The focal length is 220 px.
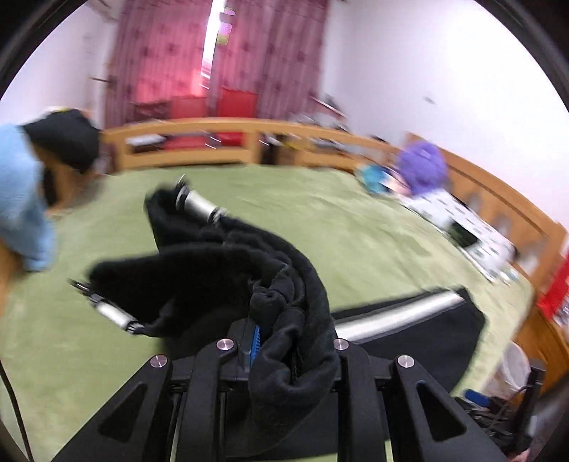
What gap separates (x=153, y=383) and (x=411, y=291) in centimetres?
61.7

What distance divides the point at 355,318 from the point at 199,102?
2263 mm

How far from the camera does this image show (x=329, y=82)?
2052mm

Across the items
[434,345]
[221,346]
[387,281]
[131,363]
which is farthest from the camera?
[387,281]

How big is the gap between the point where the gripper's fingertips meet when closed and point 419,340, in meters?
0.399

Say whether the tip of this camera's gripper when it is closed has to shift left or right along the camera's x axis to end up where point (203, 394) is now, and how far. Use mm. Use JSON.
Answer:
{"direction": "left", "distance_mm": 23}

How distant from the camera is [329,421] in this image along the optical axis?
0.216 metres

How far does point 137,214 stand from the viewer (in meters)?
0.649

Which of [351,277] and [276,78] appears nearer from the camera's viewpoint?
[351,277]

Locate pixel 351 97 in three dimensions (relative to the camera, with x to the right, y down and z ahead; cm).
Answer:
(79.1, -159.8, 187.3)

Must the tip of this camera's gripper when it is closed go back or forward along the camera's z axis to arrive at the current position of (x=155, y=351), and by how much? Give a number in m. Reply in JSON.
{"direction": "forward", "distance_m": 0.172}

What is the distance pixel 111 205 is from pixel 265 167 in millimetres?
775

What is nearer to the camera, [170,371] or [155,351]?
[170,371]

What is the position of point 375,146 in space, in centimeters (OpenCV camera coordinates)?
(63.4, -64.5, 123.1)

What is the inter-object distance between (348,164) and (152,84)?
6.806 feet

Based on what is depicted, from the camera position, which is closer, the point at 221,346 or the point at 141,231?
the point at 221,346

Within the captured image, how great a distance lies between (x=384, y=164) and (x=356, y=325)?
1.352 meters

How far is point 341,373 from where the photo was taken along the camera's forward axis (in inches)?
2.59

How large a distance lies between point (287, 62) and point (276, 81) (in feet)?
0.913

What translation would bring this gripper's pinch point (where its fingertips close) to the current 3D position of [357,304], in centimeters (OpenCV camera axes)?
(18.0, 10.0, 33.1)

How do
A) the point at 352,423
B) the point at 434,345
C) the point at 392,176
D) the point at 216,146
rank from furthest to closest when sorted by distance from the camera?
the point at 216,146 > the point at 392,176 > the point at 434,345 > the point at 352,423

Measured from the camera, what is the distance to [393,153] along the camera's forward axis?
1.297 m

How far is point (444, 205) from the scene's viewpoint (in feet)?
3.144

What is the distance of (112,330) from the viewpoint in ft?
1.012

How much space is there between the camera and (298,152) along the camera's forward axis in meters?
1.142

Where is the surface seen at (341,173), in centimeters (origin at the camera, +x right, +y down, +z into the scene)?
(38.2, -43.8, 124.5)

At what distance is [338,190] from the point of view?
1.036 meters
